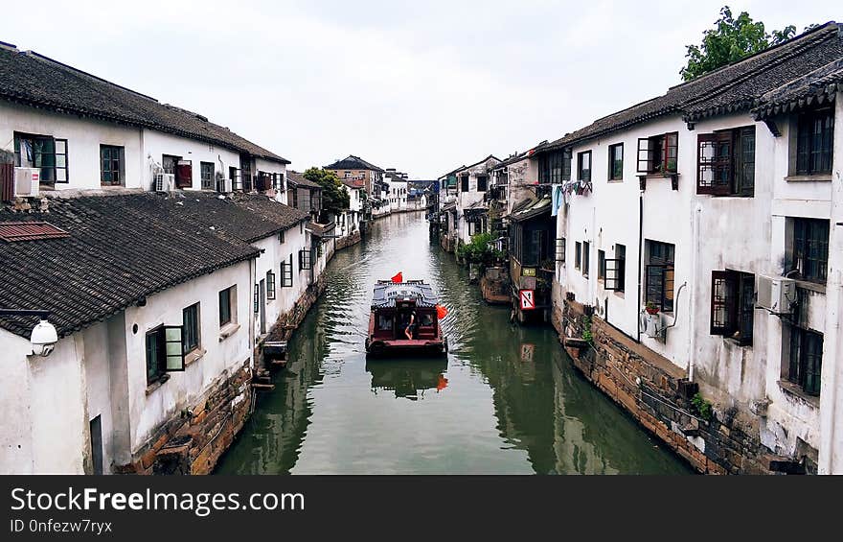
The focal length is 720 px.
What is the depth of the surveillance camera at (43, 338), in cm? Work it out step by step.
Edges: (43, 319), (43, 356)
Physical size ≈ 36.8 cm
Size in the image = 356 − 319 = 37 px
Depth = focal length × physical size ÷ size in the image = 720 × 36.8 ÷ 37 = 716.1 cm
